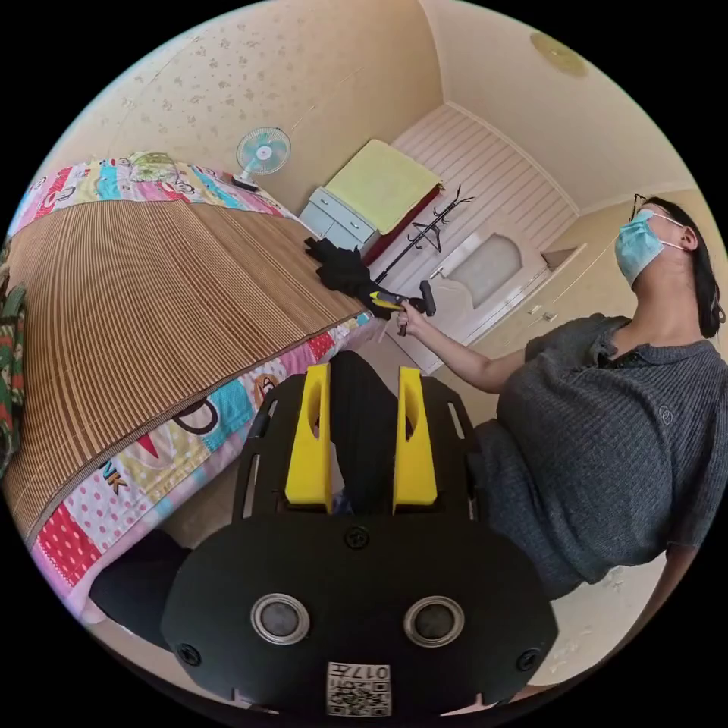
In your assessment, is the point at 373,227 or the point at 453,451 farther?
the point at 373,227

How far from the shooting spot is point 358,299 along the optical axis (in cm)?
98.6

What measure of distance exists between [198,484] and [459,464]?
0.348 meters

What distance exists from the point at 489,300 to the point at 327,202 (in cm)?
203.6

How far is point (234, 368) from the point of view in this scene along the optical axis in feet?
1.157

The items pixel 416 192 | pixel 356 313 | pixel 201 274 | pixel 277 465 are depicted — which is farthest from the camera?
pixel 416 192

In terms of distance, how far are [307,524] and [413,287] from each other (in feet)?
8.301

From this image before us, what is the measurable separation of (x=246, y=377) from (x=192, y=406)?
119mm

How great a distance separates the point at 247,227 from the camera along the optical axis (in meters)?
0.698

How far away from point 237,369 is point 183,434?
0.160 m

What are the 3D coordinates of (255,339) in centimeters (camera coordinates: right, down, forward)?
(-24.4, -7.0, 42.7)

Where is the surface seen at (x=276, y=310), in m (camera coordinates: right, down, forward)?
(-0.245, -0.164, 0.535)

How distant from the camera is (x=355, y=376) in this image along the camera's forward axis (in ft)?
2.016

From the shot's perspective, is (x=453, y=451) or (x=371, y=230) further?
(x=371, y=230)

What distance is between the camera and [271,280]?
60.1 centimetres

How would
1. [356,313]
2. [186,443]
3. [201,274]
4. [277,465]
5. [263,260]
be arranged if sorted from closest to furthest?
[277,465], [186,443], [201,274], [263,260], [356,313]

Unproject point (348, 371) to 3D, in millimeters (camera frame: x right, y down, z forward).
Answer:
(-54, -1, 625)

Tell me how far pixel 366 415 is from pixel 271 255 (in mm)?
671

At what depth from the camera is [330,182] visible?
5.581 ft

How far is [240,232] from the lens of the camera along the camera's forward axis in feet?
2.100

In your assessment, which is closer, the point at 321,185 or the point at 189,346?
the point at 189,346

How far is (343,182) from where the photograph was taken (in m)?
1.681

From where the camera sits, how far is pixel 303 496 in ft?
0.198
